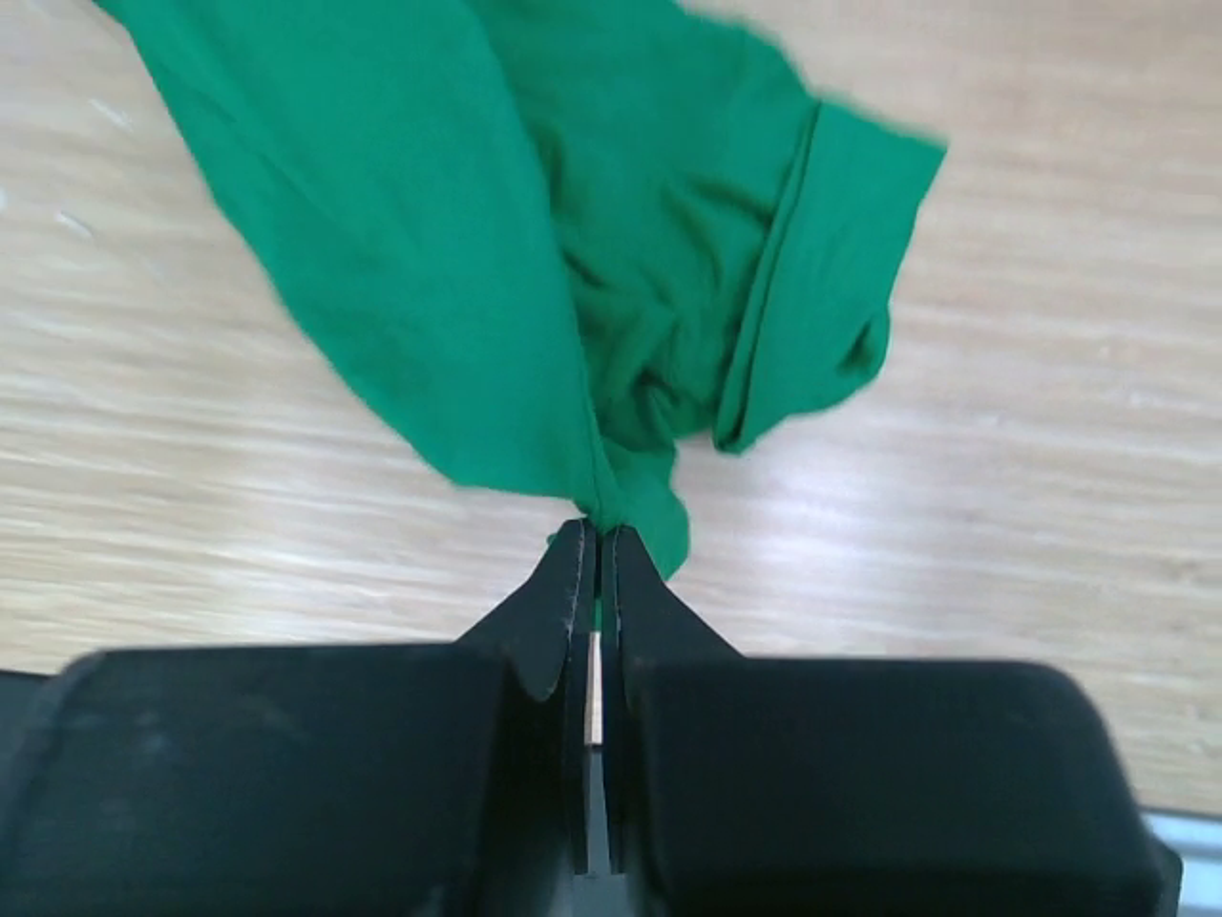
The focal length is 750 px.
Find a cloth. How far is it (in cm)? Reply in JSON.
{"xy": [575, 234], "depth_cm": 33.2}
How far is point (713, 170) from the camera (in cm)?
32.9
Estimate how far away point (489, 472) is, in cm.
33.5
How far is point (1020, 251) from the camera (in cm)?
34.0
